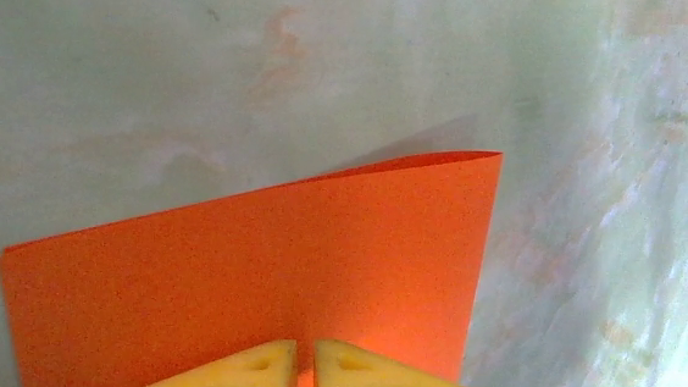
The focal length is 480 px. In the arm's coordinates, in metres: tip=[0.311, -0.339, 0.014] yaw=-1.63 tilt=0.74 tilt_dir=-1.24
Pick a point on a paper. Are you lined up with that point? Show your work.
Paper: pixel (250, 270)
Spot straight below the gripper: (303, 332)
Error right in the image ≈ -0.013 m
Error up in the image ≈ 0.017 m
Image right, in the arm's axes = (cos(yaw), sin(yaw)) = (cos(-1.63), sin(-1.63)) = (-0.059, -0.998)
Image up, in the arm's axes = (-sin(yaw), cos(yaw)) = (0.998, -0.059)
Move = error right × image right + error up × image up = -0.013 × (-0.059, -0.998) + 0.017 × (0.998, -0.059) = (0.018, 0.012) m
New position = tip + move = (0.311, -0.339) + (0.018, 0.012) = (0.329, -0.327) m
Distance to move = √(0.018² + 0.012²) = 0.022 m
Lined up (within 0.02 m)? 0.022 ≥ 0.02, so no
